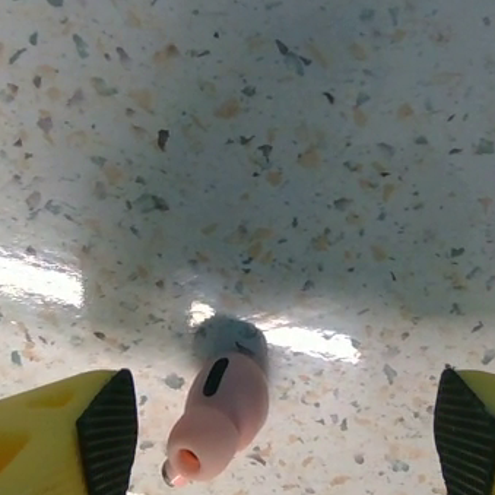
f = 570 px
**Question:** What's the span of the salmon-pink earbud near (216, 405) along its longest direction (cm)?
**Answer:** 2.4 cm

